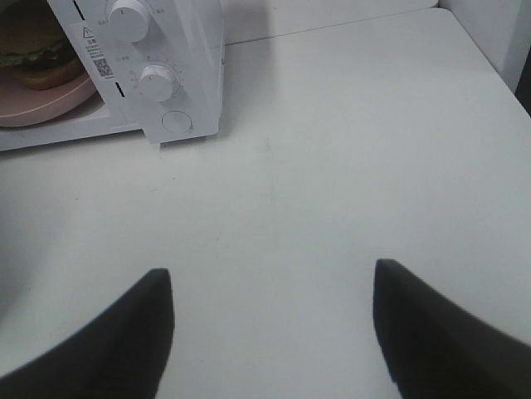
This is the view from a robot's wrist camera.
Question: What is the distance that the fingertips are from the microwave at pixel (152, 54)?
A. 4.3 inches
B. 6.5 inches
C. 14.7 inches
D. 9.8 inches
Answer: C

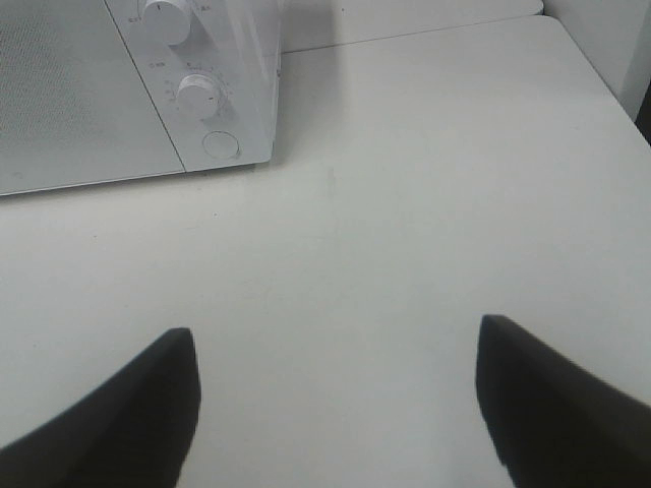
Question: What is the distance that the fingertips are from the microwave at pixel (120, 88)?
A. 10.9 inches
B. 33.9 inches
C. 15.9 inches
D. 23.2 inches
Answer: C

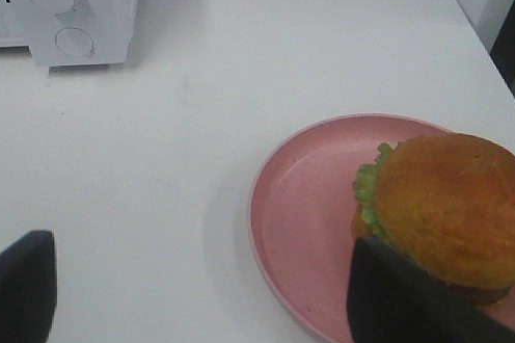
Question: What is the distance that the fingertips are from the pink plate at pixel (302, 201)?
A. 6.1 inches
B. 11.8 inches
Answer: B

